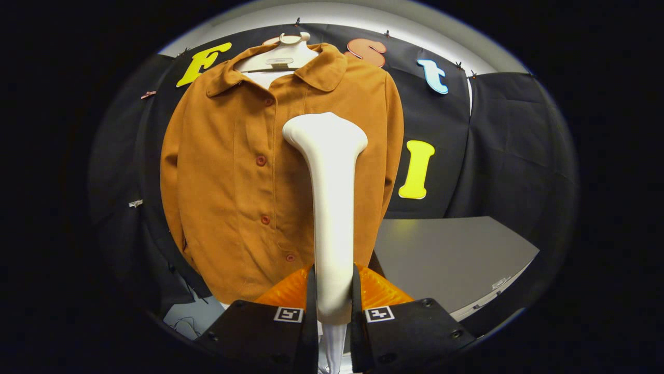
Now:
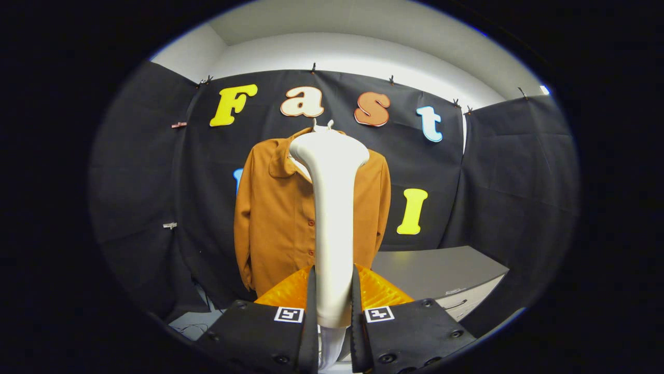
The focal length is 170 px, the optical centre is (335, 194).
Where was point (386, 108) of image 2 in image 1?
[381, 53]
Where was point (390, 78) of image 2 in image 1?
[385, 32]
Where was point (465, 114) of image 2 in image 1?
[468, 77]
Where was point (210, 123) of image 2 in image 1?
[177, 85]
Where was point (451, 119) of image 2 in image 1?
[455, 78]
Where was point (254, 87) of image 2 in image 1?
[228, 44]
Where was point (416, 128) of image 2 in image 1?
[419, 76]
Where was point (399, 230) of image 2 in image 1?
[402, 193]
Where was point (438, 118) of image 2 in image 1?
[441, 73]
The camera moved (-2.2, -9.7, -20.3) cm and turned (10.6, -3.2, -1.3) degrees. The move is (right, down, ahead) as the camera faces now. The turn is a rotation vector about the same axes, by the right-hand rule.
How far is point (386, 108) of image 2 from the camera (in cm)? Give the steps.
In image 1: (381, 53)
Lens distortion: too large to triangulate
Estimated depth ≈ 82.7 cm
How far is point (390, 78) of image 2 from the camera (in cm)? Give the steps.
In image 1: (385, 32)
Lens distortion: too large to triangulate
Estimated depth ≈ 80.7 cm
